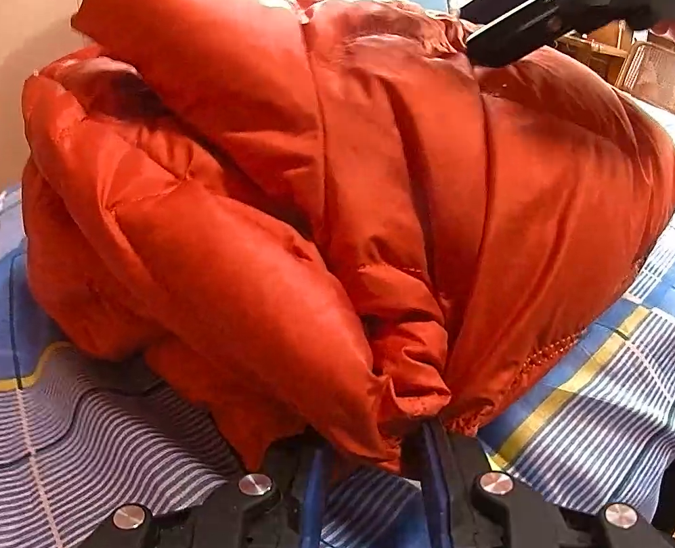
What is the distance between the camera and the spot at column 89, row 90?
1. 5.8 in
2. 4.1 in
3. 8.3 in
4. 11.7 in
2. 4.1 in
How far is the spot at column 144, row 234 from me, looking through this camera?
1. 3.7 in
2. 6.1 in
1. 3.7 in
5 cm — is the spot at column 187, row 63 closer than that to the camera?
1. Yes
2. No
2. No
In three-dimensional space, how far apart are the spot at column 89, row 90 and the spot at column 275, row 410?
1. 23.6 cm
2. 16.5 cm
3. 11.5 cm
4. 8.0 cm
3. 11.5 cm
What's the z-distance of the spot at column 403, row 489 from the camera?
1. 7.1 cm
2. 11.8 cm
2. 11.8 cm
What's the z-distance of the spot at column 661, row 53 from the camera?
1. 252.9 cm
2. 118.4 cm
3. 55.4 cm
2. 118.4 cm
